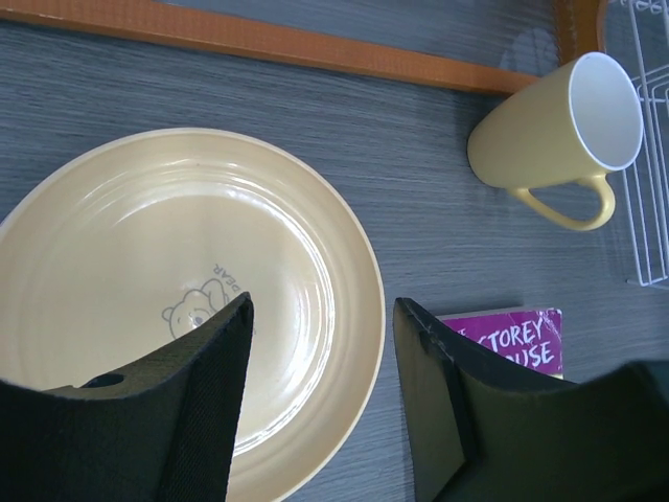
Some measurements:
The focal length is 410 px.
What's the actual width across the yellow mug at x=570, y=128?
Answer: 9.3 centimetres
Which of the orange-tan plate at x=144, y=234 and the purple book at x=526, y=335 is the camera farther from?
Answer: the purple book
what is distance of the yellow mug at x=570, y=128 to the camera
Answer: 25.6 centimetres
